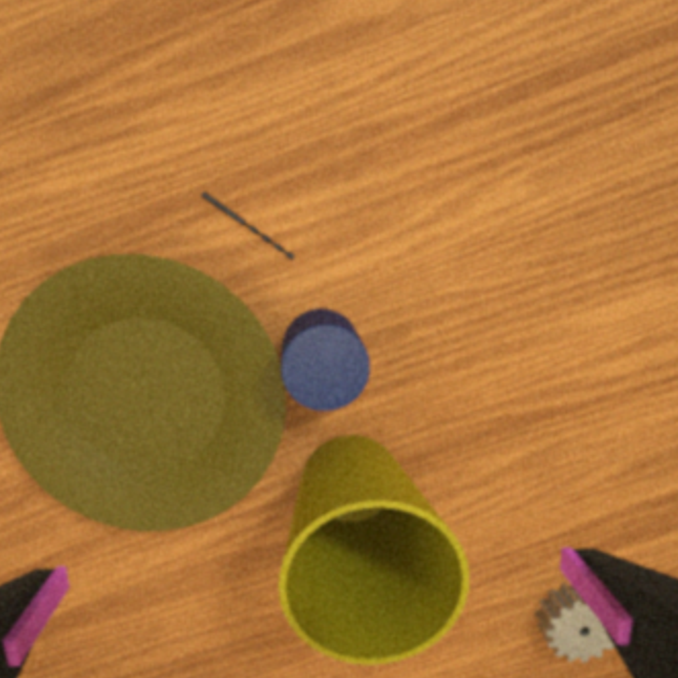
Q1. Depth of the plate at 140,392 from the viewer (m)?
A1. Roughly 0.347 meters from the viewpoint.

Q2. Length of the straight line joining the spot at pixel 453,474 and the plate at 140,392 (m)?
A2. Somewhere around 0.189 meters.

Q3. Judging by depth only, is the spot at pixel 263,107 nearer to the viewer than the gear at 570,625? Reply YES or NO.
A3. YES

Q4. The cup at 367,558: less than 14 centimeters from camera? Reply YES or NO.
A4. NO

